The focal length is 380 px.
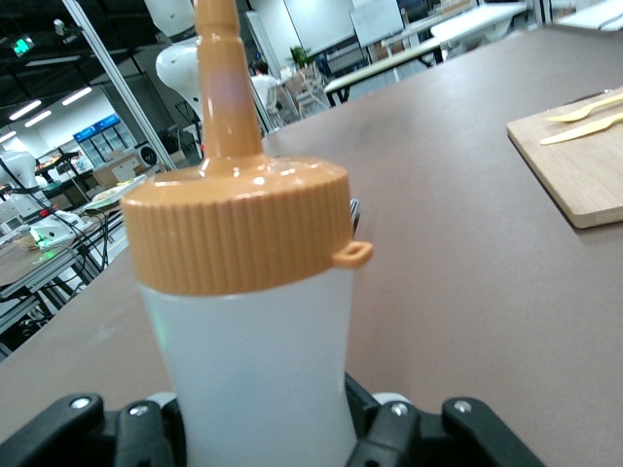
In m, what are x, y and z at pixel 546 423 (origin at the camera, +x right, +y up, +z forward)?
(0.138, -0.112, 0.221)

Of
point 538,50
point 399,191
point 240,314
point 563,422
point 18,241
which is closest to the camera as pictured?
point 240,314

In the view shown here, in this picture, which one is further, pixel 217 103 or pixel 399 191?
pixel 399 191

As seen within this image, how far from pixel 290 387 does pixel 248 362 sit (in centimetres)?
1.4

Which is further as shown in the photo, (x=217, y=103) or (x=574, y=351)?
(x=574, y=351)

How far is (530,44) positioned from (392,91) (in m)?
0.45

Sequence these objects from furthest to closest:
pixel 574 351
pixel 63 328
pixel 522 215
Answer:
pixel 63 328
pixel 522 215
pixel 574 351

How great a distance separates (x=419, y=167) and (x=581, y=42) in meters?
0.69

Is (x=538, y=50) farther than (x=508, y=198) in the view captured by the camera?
Yes

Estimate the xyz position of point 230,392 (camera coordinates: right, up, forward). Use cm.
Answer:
(-1.9, -3.6, 8.6)

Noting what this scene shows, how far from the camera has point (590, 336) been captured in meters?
0.26

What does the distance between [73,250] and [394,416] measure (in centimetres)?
168.0

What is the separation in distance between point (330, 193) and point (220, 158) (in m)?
0.03

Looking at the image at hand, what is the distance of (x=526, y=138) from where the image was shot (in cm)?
54.4

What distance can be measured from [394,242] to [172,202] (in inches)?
16.42

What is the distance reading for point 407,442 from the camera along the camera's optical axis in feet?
0.32

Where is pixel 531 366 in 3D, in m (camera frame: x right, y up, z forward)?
(0.149, -0.090, 0.256)

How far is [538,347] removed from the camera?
26.6 centimetres

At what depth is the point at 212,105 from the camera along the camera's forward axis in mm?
86

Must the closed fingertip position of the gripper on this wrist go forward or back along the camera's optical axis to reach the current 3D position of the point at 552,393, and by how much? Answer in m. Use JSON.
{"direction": "forward", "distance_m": 0.070}

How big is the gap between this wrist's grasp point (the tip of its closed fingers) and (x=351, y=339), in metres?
0.20

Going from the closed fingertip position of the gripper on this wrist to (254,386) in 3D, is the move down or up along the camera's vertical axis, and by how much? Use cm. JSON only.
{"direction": "up", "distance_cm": 2.5}

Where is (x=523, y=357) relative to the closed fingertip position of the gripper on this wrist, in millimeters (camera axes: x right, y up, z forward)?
(159, -27, 100)

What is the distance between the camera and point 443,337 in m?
0.31

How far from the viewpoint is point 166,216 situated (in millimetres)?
75

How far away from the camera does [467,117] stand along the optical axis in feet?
2.57

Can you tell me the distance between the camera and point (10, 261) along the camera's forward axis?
166.8cm
